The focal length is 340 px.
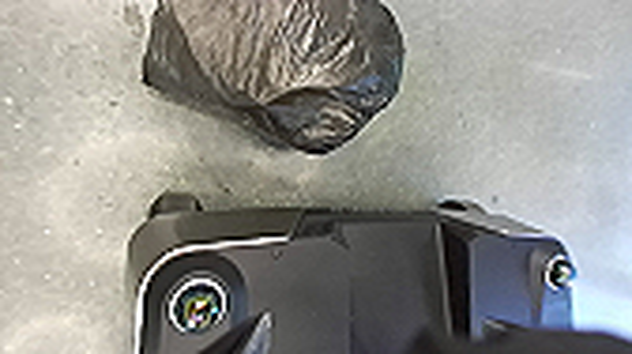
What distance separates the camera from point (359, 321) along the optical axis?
46.2 centimetres

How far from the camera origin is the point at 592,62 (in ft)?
3.416

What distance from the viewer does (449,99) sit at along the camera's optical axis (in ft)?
2.705

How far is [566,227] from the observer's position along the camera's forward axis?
1046 millimetres

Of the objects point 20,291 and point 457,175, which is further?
point 457,175

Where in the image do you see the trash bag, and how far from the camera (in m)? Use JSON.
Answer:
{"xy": [291, 65], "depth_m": 0.426}

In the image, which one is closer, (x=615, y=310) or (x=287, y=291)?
(x=287, y=291)

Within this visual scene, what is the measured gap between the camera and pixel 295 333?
1.288 feet

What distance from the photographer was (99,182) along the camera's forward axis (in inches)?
21.95

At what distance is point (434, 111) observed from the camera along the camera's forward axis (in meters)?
0.808

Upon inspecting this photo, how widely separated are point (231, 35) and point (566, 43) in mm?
1035

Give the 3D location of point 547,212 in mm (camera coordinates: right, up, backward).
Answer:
(684, -105, -1008)

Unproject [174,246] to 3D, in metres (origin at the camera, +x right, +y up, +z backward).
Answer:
(-0.144, -0.071, -0.348)

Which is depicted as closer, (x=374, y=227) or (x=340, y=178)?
(x=374, y=227)

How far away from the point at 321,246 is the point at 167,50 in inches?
11.80

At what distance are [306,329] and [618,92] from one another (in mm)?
1301

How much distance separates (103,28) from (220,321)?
1.612 feet

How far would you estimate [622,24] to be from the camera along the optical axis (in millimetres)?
1088
